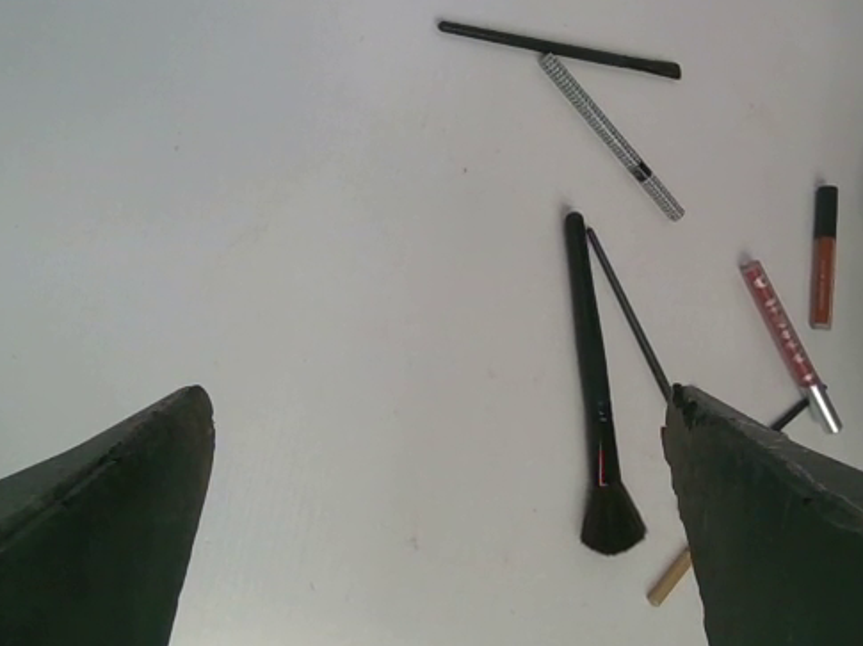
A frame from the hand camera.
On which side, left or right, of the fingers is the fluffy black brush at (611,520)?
right
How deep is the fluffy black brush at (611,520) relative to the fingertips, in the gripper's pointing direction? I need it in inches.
3.9
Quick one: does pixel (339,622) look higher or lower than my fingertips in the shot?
lower
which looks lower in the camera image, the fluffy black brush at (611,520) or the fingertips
the fluffy black brush at (611,520)
